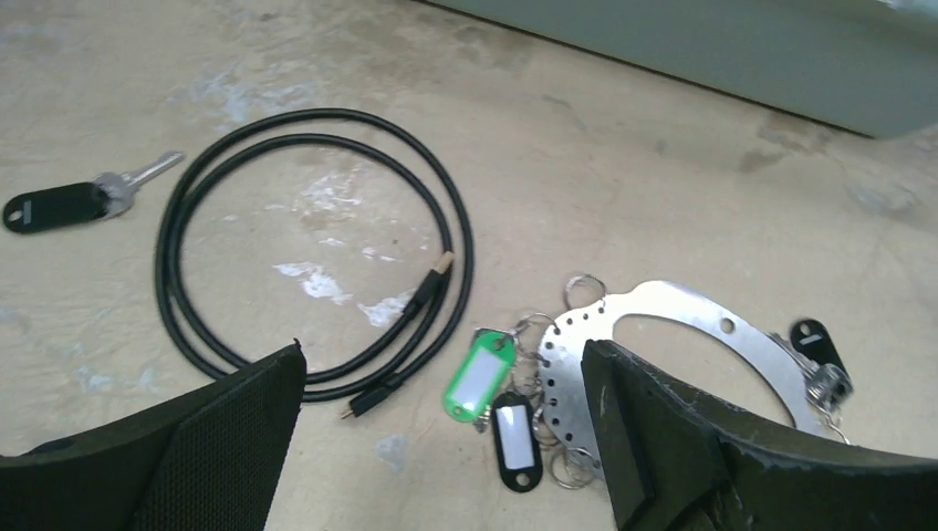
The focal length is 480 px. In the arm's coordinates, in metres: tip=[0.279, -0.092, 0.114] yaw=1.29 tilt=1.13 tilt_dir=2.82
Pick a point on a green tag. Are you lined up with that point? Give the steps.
Green tag: at (478, 376)
Spot straight below the gripper: (439, 371)
Error right in the image ≈ 0.019 m
Error up in the image ≈ -0.002 m
Image right, in the arm's axes = (cos(yaw), sin(yaw)) = (cos(1.29), sin(1.29)) = (0.277, 0.961)
Image up, in the arm's axes = (-sin(yaw), cos(yaw)) = (-0.961, 0.277)
Move = error right × image right + error up × image up = 0.019 × (0.277, 0.961) + (-0.002) × (-0.961, 0.277) = (0.007, 0.018) m
New position = tip + move = (0.279, -0.092) + (0.007, 0.018) = (0.286, -0.074) m
Length of the move = √(0.007² + 0.018²) = 0.019 m
Lined up (within 0.02 m)? 0.019 < 0.02, so yes
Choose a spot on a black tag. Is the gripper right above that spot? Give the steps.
Black tag: at (68, 205)
Spot straight below the gripper: (439, 371)
Error right in the image ≈ -0.192 m
Error up in the image ≈ 0.080 m
Image right, in the arm's axes = (cos(yaw), sin(yaw)) = (cos(1.29), sin(1.29)) = (0.277, 0.961)
Image up, in the arm's axes = (-sin(yaw), cos(yaw)) = (-0.961, 0.277)
Move = error right × image right + error up × image up = -0.192 × (0.277, 0.961) + 0.080 × (-0.961, 0.277) = (-0.130, -0.162) m
New position = tip + move = (0.279, -0.092) + (-0.130, -0.162) = (0.149, -0.254) m
Length of the move = √((-0.130)² + (-0.162)²) = 0.208 m
Lined up (within 0.02 m)? 0.208 ≥ 0.02, so no
